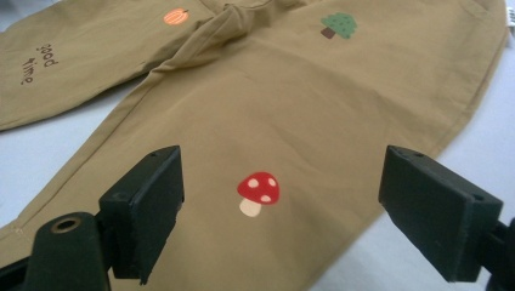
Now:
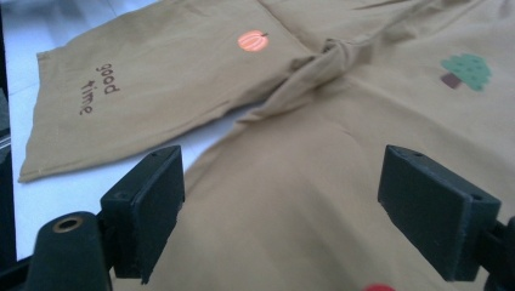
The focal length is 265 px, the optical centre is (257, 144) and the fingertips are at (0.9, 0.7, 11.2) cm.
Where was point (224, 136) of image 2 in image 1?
[143, 83]
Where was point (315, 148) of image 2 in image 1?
[219, 89]
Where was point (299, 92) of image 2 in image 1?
[203, 46]
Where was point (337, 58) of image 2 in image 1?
[231, 17]
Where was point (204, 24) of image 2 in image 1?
[136, 7]
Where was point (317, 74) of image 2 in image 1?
[216, 30]
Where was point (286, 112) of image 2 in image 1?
[198, 65]
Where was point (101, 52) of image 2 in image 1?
[41, 35]
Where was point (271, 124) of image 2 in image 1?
[186, 75]
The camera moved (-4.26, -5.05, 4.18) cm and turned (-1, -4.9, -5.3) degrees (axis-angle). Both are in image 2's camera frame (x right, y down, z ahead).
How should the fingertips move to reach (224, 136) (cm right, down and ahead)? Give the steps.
Same point in image 1: (143, 83)
Lens distortion: small
Without the rotation = (143, 83) rotated by (1, 4.9, 5.3) degrees = (175, 71)
Disparity in y = 71 - 136 = -65 px
Pixels from centre = 71 - 144 = -73 px
Depth = (focal length * move down - pixels from centre * move ahead) / disparity = (265 * (-5.05) - (-73) * 4.18) / (-65) = (-1338.25 - (-305.14)) / (-65) = -1033.11 / (-65) = 15.9 cm
Right of the camera = (x - centre x) * depth / focal length = (224 - 257) * 15.9 / 265 = -2.0 cm
Down from the camera = (y - centre y) * depth / focal length = (136 - 144) * 15.9 / 265 = -0.5 cm
Offset = (right, down, depth) - fingertips = (-2.0, -0.5, 15.9) - (0.9, 0.7, 11.2) = (-2.9, -1.2, 4.7) cm
Between the fingers? no
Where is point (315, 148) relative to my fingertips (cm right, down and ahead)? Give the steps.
Same point in image 1: (219, 89)
Lens distortion: small
Without the rotation = (219, 89) rotated by (1, 4.9, 5.3) degrees = (247, 82)
Disparity in x = 247 - 315 = -68 px
Pixels from centre = 247 - 257 = -10 px
Depth = (focal length * move right - pixels from centre * move ahead) / disparity = (265 * (-4.26) - (-10) * 4.18) / (-68) = (-1128.9 - (-41.8)) / (-68) = -1087.1 / (-68) = 16.0 cm
Right of the camera = (x - centre x) * depth / focal length = (315 - 257) * 16.0 / 265 = 3.5 cm
Down from the camera = (y - centre y) * depth / focal length = (148 - 144) * 16.0 / 265 = 0.2 cm
Offset = (right, down, depth) - fingertips = (3.5, 0.2, 16.0) - (0.9, 0.7, 11.2) = (2.6, -0.5, 4.8) cm
Between the fingers? no
